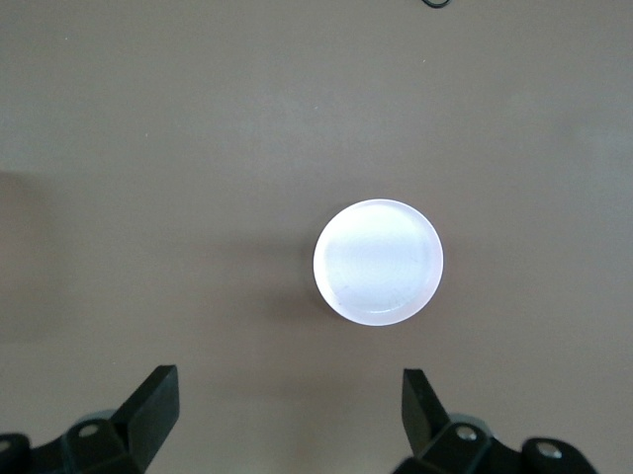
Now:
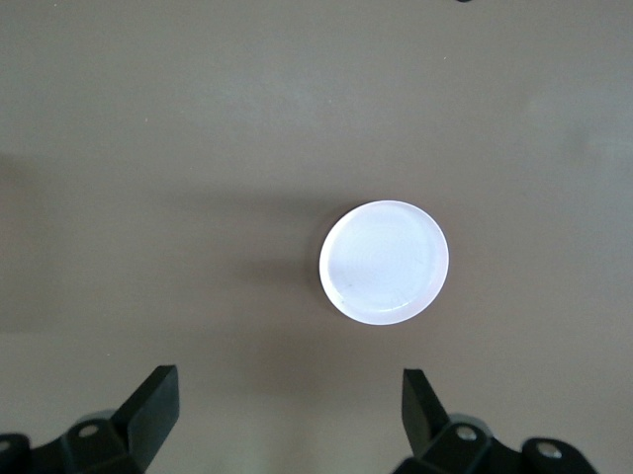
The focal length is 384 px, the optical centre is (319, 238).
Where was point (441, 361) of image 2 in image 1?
[445, 363]
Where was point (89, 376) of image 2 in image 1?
[97, 385]
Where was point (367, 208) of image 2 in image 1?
[358, 208]
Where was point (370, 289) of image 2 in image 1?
[366, 290]
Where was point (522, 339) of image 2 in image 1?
[528, 337]
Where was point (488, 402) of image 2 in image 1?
[498, 406]
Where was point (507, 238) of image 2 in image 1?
[502, 233]
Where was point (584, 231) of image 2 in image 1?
[581, 222]
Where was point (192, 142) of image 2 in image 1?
[189, 154]
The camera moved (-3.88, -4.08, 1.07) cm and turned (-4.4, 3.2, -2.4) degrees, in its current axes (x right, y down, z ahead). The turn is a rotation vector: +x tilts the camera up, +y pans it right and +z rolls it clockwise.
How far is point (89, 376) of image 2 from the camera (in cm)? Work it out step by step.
In image 1: (97, 385)
Lens distortion: small
With the camera's turn undone = (97, 385) rotated by (4.4, -3.2, 2.4) degrees = (68, 347)
Disparity in y = 347 - 376 = -29 px
Pixels from centre = 347 - 238 = 109 px
Depth = (focal length × move down - pixels from centre × move ahead) / disparity = (384 × (-4.08) - 109 × 1.07) / (-29) = (-1566.72 - 116.63) / (-29) = -1683.35 / (-29) = 58.0 cm
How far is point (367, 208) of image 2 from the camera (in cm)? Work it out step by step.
In image 1: (358, 208)
Lens distortion: small
With the camera's turn undone = (358, 208) rotated by (4.4, -3.2, 2.4) degrees = (339, 180)
Disparity in x = 339 - 367 = -28 px
Pixels from centre = 339 - 319 = 20 px
Depth = (focal length × move right - pixels from centre × move ahead) / disparity = (384 × (-3.88) - 20 × 1.07) / (-28) = (-1489.92 - 21.4) / (-28) = -1511.32 / (-28) = 54.0 cm
